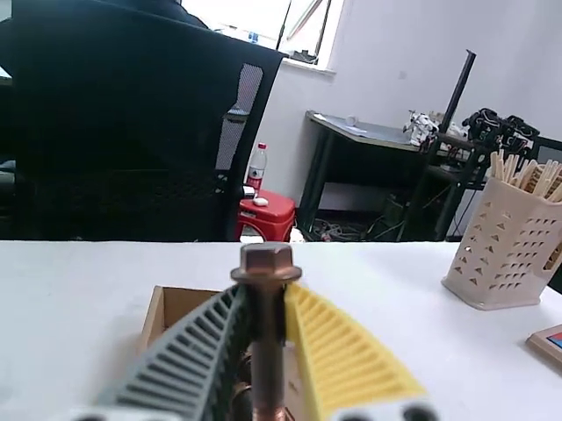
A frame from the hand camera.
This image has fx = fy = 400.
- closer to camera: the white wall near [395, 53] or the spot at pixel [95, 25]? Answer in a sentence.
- Between the spot at pixel [95, 25] and the white wall near [395, 53], the nearer to the camera turns out to be the spot at pixel [95, 25].
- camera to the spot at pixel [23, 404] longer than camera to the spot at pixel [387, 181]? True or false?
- False.
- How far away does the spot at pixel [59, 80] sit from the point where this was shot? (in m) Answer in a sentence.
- Seen from the camera, the spot at pixel [59, 80] lies at a depth of 0.68 m.
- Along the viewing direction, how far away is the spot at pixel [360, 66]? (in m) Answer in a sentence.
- Looking through the camera, the spot at pixel [360, 66] is about 2.49 m away.
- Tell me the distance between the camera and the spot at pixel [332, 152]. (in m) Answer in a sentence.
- The spot at pixel [332, 152] lies at roughly 2.53 m from the camera.
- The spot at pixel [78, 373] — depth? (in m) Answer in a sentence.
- Seen from the camera, the spot at pixel [78, 373] lies at a depth of 0.32 m.
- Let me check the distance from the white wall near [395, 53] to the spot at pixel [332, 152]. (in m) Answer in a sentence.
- A string stretched from the white wall near [395, 53] to the spot at pixel [332, 152] would measure 0.74 m.
